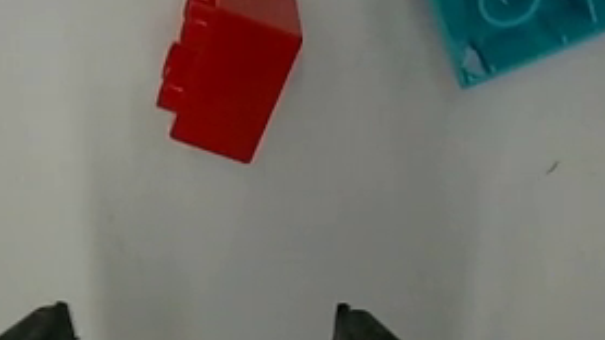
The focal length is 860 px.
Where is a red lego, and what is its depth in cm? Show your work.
Position in the image: (229, 62)
Edge pixels: (176, 44), (283, 80)
Span in the image = √((283 − 176)² + (80 − 44)²) = 113 px
Physical span ≈ 2.4 cm
Distance = focal length × physical span / span in the image = 860 × 2.4 / 113 = 18.3 cm
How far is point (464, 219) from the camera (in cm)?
23.3
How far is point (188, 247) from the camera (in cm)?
23.8
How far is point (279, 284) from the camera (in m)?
0.245
